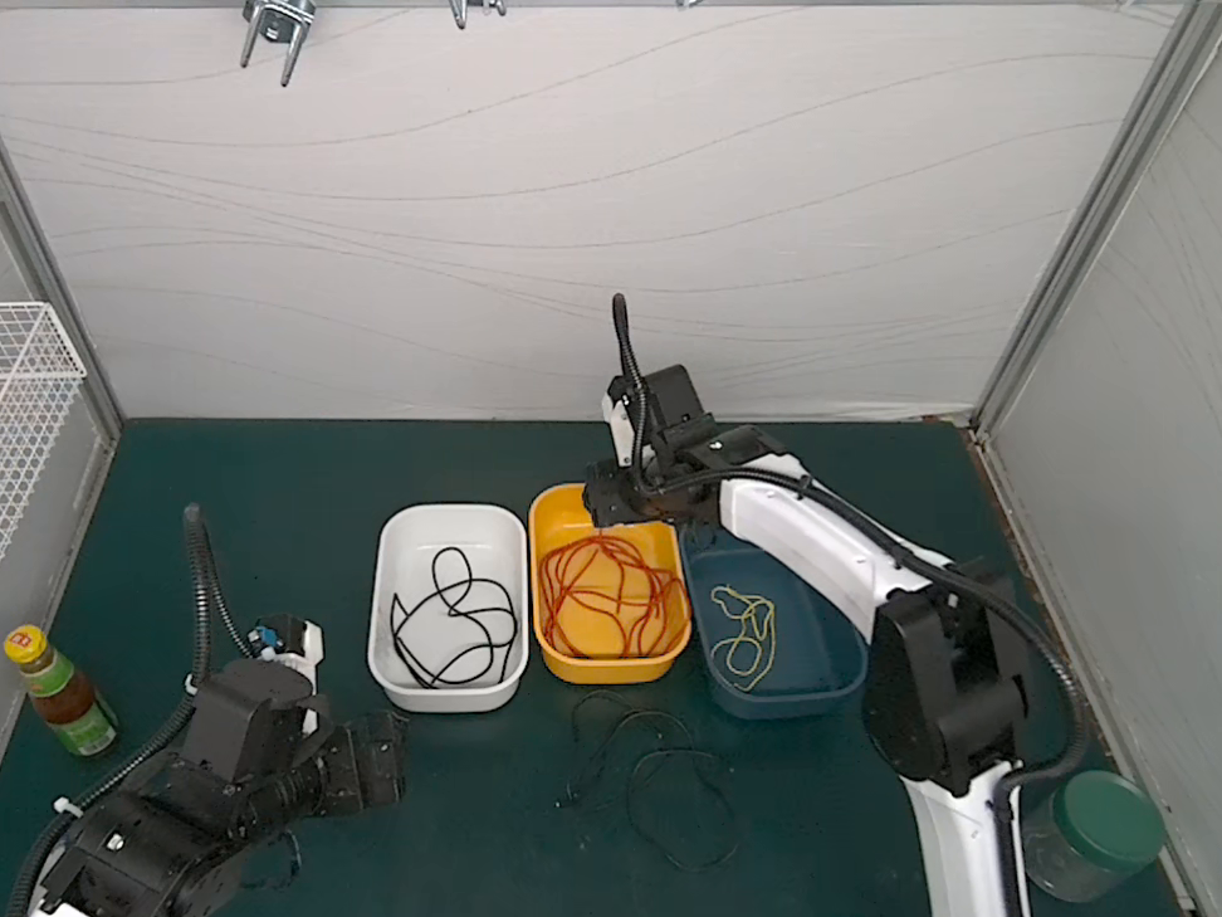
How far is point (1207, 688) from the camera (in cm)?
65.5
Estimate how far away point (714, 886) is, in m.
0.86
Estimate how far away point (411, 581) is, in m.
1.06
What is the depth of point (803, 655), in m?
1.00
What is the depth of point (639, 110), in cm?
93.6
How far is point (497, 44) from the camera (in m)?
0.88
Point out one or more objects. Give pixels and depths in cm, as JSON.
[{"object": "tangled cable pile", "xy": [645, 759], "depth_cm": 91.9}, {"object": "sauce bottle yellow cap", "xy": [69, 706], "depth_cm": 85.3}, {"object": "white plastic bin", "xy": [449, 615], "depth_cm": 102.0}]
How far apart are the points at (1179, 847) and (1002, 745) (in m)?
0.52
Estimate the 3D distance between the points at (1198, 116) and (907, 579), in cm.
68.9
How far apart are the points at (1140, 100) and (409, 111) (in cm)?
74.1
